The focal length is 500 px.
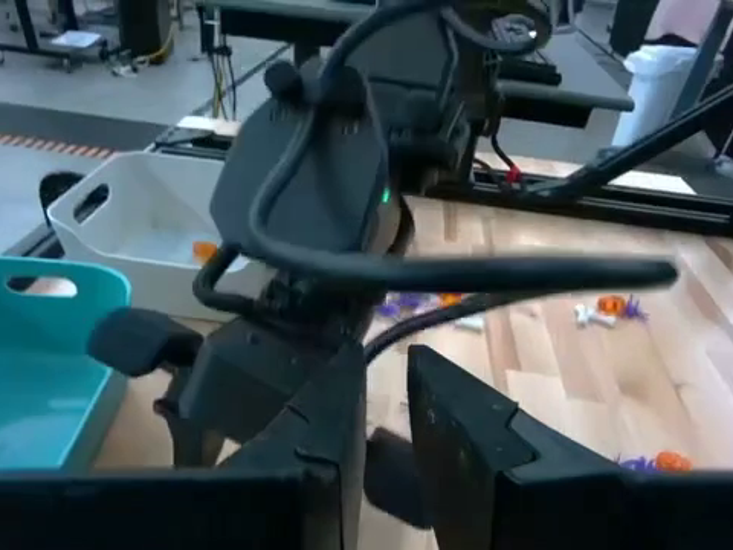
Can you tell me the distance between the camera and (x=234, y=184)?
0.175 m

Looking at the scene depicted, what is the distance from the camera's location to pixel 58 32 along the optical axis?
12.532ft

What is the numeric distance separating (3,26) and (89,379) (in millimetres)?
5398

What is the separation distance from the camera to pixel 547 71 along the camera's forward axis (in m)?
0.857

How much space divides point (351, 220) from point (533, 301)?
34.3 cm

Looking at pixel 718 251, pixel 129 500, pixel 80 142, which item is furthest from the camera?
pixel 80 142

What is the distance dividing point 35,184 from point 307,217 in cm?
261.0

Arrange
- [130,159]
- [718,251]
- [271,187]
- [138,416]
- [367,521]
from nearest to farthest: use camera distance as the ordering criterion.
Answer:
1. [271,187]
2. [367,521]
3. [138,416]
4. [130,159]
5. [718,251]

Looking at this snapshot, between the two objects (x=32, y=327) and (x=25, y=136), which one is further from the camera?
(x=25, y=136)

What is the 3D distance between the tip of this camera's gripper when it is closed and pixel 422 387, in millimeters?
19

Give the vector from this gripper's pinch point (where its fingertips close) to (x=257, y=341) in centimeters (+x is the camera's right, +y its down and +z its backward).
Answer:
(-4.7, 0.5, -7.7)

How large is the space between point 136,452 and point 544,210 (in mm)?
514

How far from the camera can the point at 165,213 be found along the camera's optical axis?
1.605ft

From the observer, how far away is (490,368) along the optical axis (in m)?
0.389

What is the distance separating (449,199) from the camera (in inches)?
24.35

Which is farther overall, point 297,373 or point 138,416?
point 138,416

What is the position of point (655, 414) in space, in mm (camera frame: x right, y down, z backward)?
(211, 102, -368)

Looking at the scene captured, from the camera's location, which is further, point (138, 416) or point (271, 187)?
point (138, 416)

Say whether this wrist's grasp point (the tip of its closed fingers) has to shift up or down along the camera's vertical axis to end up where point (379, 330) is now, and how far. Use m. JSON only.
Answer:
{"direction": "down", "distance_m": 0.026}

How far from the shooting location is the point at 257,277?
360mm

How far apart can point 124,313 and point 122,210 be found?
10.04 inches

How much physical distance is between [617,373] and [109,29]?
4.805 meters

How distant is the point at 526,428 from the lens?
69mm

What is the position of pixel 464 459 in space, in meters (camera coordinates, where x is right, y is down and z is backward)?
(0.014, 0.027, -0.072)

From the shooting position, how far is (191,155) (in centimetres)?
61.8

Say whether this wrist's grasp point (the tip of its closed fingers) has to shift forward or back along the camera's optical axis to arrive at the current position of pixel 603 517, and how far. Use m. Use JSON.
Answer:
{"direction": "back", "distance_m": 0.069}

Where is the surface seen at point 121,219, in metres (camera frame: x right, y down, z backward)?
(-0.232, -0.053, -0.457)
